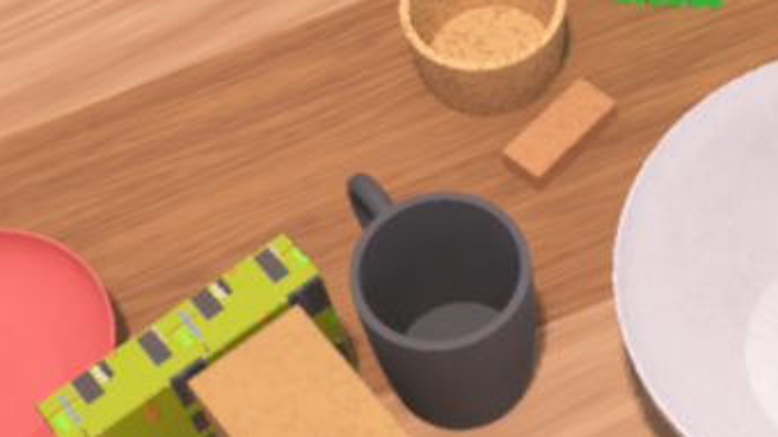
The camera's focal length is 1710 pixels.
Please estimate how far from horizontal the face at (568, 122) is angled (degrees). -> 0 deg
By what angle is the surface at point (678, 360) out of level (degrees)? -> 47 deg
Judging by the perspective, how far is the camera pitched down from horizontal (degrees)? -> 57 deg
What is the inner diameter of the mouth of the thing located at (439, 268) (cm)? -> 6 cm
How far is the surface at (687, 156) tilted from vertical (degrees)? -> 22 deg
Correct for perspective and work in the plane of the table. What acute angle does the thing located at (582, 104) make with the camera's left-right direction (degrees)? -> 45 deg
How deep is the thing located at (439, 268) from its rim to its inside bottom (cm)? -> 8 cm
